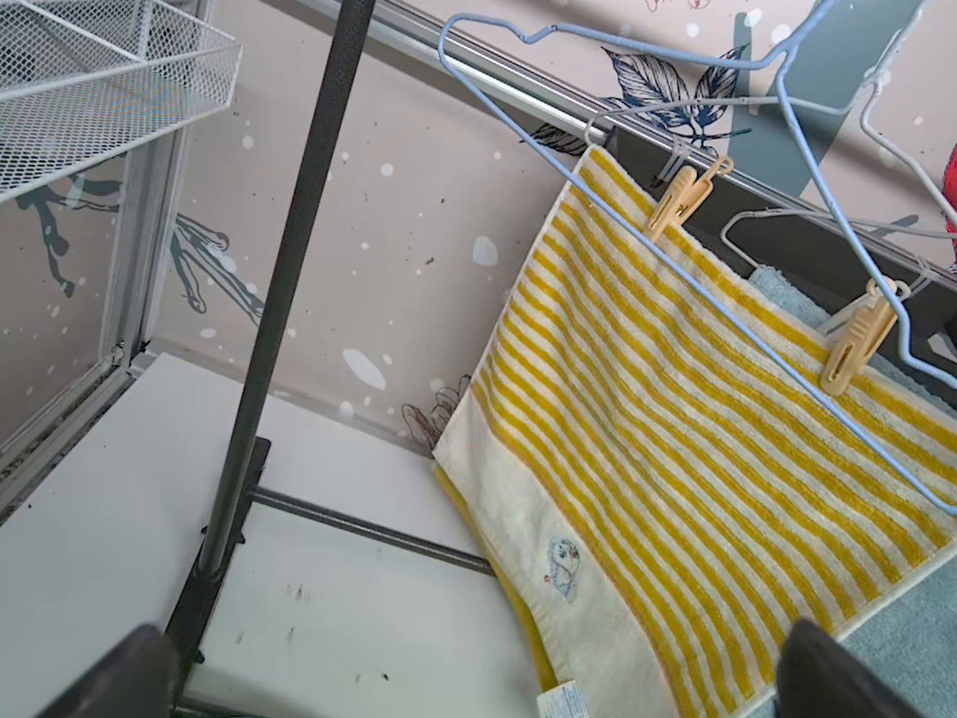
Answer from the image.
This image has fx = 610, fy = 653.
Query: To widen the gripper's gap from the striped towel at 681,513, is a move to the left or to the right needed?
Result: Left.
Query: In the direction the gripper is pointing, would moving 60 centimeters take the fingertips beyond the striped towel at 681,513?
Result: Yes.
